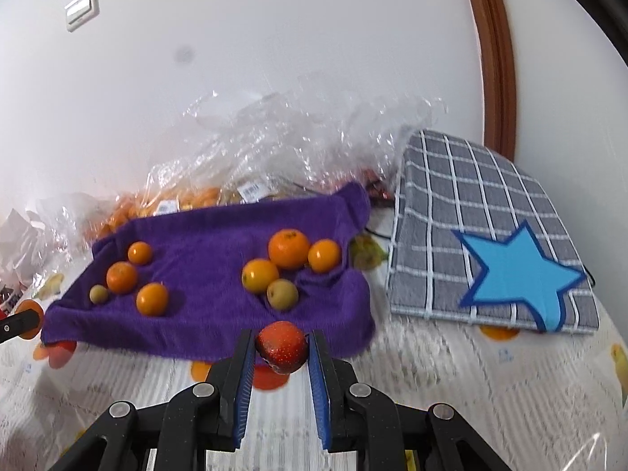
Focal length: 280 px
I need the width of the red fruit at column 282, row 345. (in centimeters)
2.0 cm or so.
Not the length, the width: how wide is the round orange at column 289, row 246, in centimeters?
Just about 4.1 cm.
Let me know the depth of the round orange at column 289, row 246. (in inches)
Around 10.5 in.
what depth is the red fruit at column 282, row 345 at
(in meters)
It's roughly 0.111 m from the lens.
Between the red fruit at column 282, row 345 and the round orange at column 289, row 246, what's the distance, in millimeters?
Approximately 165 mm.
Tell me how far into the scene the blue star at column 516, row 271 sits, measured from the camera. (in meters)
0.192 m or so.
